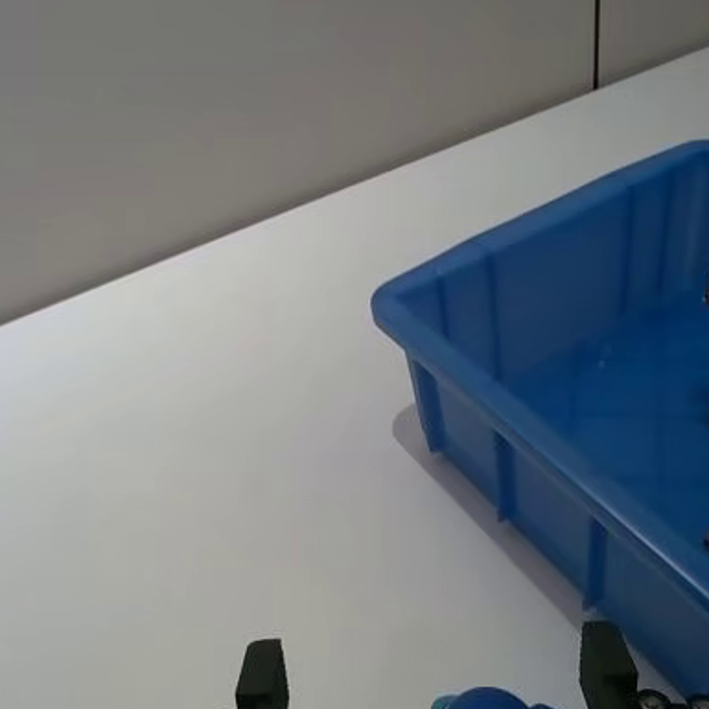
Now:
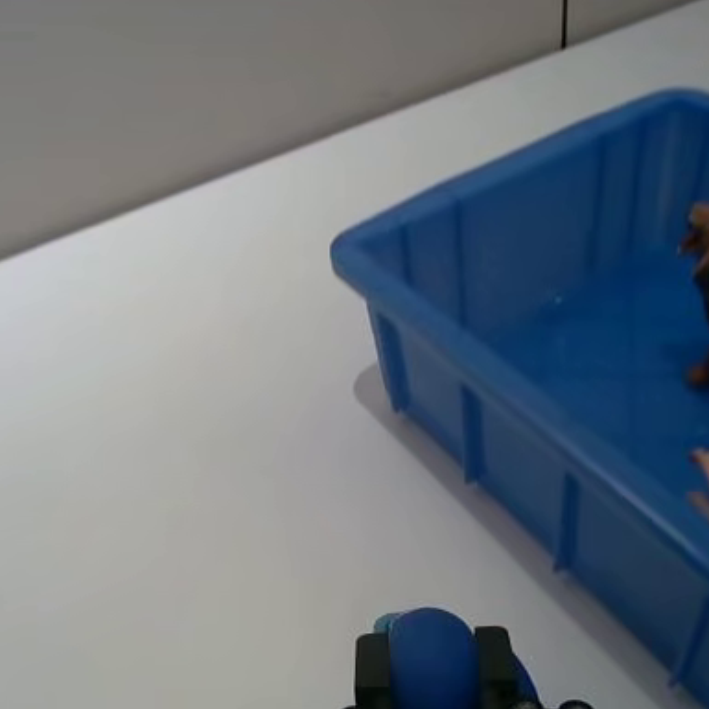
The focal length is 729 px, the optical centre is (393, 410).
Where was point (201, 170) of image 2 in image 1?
[245, 212]
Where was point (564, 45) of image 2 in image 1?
[596, 85]
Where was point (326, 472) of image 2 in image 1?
[365, 509]
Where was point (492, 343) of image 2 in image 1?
[524, 385]
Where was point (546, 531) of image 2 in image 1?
[575, 569]
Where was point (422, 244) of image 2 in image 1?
[457, 294]
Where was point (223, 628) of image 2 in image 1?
hidden
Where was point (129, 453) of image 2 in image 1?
[179, 489]
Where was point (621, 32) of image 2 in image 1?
[651, 72]
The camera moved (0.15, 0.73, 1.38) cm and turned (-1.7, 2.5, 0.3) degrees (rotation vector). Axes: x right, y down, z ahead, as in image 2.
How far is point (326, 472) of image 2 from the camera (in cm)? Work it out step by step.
In image 1: (365, 509)
Lens distortion: small
With the camera's turn undone = (365, 509) rotated by (1.7, -2.5, -0.3) degrees = (334, 488)
Shift in y = 488 - 472 = 16 px
Pixels from centre = 488 - 410 = 78 px
Depth = (focal length × move down - pixels from centre × move ahead) / shift = (729 × 0.73 - 78 × 1.38) / 16 = (532.17 - 107.64) / 16 = 424.53 / 16 = 26.5 cm
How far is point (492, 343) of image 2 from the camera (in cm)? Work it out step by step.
In image 1: (524, 385)
Lens distortion: small
With the camera's turn undone = (524, 385) rotated by (1.7, -2.5, -0.3) degrees = (491, 363)
Shift in y = 363 - 343 = 20 px
Pixels from centre = 363 - 410 = -47 px
Depth = (focal length × move down - pixels from centre × move ahead) / shift = (729 × 0.73 - (-47) × 1.38) / 20 = (532.17 - (-64.86)) / 20 = 597.03 / 20 = 29.9 cm
